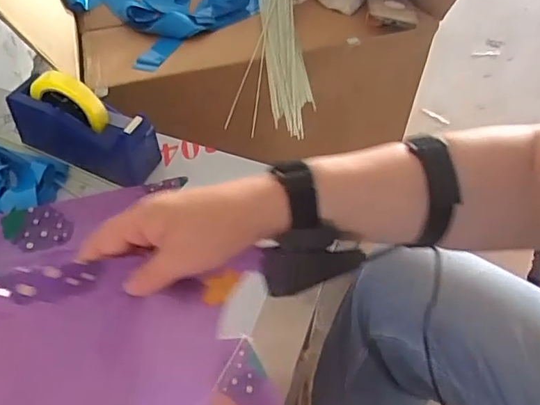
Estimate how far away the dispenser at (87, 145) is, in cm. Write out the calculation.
Opposite edges: (11, 92), (157, 165)
Real size: about 22.1 cm
Apparent size = sqrt((157 - 11)^2 + (165 - 92)^2) = 163 px
Focal length: about 530 px
Depth = focal length * real size / apparent size = 530 * 22.1 / 163 = 71.9 cm
